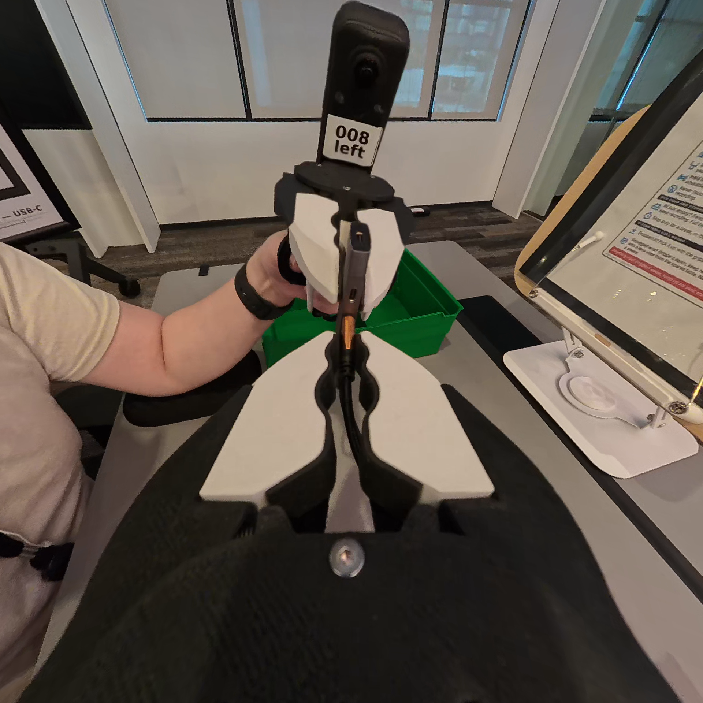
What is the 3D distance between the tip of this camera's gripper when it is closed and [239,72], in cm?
287.6

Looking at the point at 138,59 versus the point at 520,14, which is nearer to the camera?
the point at 138,59

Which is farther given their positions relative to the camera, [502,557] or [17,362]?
[17,362]

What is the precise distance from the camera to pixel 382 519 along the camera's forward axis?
1.058ft

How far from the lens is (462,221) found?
2.93 metres

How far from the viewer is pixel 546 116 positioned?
2524 mm

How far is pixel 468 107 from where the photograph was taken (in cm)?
265.2

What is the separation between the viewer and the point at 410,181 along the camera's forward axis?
2877 millimetres

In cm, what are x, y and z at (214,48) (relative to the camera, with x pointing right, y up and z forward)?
(-91.9, 203.5, 198.1)

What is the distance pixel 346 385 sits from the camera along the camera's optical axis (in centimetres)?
12.9

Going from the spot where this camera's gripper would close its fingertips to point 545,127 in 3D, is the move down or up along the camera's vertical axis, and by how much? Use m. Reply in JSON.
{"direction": "up", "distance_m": 1.929}

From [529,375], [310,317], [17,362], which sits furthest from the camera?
[310,317]

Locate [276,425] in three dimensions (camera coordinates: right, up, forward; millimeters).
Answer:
(-21, -20, 80)

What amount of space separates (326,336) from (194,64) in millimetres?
2905

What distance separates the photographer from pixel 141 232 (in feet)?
7.08

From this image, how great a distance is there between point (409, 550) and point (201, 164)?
117.13 inches

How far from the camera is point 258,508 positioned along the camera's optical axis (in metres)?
0.06

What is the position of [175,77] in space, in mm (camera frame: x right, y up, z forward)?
(-1201, 1869, 2014)

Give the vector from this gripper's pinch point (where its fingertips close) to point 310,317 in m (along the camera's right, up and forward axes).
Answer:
(-0.077, 0.058, 0.415)

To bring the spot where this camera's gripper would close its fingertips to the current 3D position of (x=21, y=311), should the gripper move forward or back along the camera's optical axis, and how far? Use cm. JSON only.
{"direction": "forward", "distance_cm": 12.9}

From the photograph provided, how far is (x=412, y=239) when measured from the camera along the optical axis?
2.61 metres

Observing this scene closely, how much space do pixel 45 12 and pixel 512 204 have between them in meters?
3.53

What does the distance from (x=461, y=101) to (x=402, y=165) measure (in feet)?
2.29

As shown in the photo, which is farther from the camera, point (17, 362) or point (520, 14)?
point (520, 14)

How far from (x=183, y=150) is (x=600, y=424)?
2935 millimetres

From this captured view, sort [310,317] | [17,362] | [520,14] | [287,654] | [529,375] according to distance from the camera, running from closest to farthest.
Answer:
[287,654], [17,362], [529,375], [310,317], [520,14]

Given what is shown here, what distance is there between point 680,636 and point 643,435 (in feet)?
0.73
